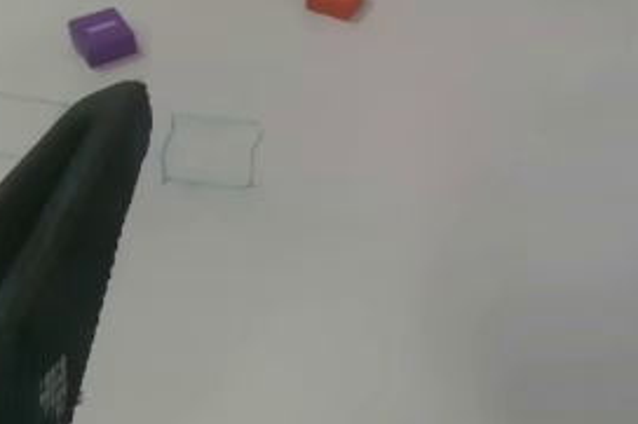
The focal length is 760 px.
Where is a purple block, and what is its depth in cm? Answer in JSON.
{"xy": [104, 36], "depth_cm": 44.0}
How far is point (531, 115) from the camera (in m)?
0.451
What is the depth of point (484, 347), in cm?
34.3
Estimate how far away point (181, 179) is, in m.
0.394
